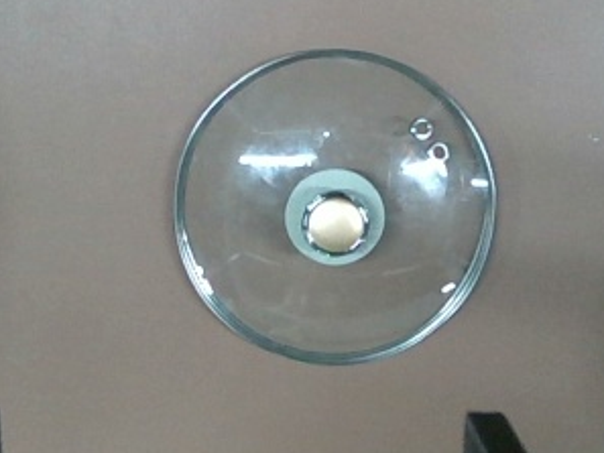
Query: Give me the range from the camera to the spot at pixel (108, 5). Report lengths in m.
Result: 0.570 m
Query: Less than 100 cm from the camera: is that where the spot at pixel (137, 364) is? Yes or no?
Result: Yes
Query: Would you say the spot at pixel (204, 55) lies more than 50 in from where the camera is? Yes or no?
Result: No
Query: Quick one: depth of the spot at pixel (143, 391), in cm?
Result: 63.6 cm
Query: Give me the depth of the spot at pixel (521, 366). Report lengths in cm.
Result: 62.8 cm
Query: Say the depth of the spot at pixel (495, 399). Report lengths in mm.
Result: 634 mm
